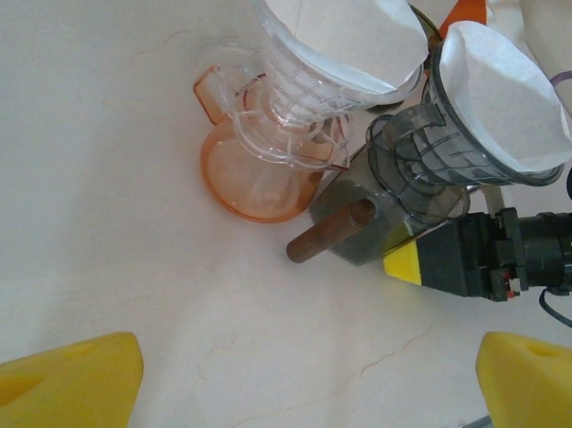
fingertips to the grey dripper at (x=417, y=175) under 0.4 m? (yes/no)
yes
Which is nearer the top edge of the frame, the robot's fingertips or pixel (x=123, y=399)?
the robot's fingertips
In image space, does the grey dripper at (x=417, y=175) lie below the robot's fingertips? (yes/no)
no
